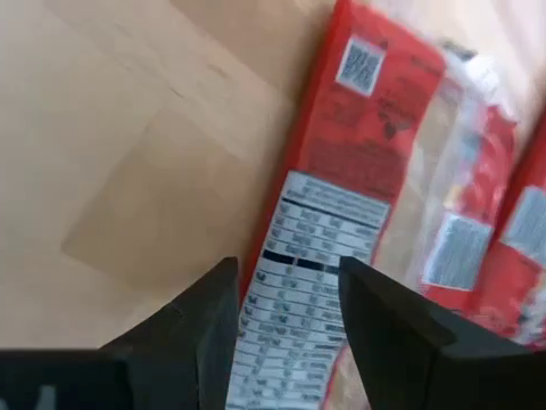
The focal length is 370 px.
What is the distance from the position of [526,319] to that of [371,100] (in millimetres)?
145

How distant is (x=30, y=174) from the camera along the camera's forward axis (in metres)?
0.083

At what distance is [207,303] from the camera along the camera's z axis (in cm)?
7.4

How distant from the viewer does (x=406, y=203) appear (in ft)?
0.440

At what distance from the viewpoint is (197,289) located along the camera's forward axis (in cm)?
8.2

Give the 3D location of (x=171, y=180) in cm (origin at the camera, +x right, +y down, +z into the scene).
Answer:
(-2.8, -0.7, 10.0)

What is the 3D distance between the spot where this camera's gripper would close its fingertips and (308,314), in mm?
19

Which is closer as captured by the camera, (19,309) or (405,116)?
(19,309)

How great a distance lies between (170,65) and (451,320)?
0.086 m

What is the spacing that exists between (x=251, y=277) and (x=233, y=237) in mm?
13

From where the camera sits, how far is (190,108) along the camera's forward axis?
9.9cm

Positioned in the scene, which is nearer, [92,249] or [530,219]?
[92,249]

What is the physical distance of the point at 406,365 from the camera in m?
0.069

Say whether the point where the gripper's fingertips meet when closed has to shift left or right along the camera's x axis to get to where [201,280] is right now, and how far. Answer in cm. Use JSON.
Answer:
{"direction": "left", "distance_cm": 2.3}

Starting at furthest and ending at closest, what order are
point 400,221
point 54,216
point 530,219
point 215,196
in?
point 530,219
point 400,221
point 215,196
point 54,216

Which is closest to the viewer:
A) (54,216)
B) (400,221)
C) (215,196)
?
(54,216)

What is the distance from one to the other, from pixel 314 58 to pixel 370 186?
0.044 meters

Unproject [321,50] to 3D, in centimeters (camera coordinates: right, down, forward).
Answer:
(1.5, -4.6, 11.2)

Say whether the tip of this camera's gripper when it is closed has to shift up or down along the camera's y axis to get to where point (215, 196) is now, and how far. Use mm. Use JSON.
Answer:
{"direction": "up", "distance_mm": 22}

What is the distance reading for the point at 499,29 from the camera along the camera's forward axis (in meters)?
0.152

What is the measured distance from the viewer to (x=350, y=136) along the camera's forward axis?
113 millimetres

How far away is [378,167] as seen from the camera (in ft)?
0.393

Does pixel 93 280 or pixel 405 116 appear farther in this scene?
pixel 405 116

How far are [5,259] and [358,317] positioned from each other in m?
0.086

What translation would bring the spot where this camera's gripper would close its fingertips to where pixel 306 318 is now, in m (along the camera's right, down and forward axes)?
(0.005, 0.017, 0.009)

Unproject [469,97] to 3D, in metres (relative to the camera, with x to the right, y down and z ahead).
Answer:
(0.072, -0.040, 0.138)

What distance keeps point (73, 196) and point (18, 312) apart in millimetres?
32
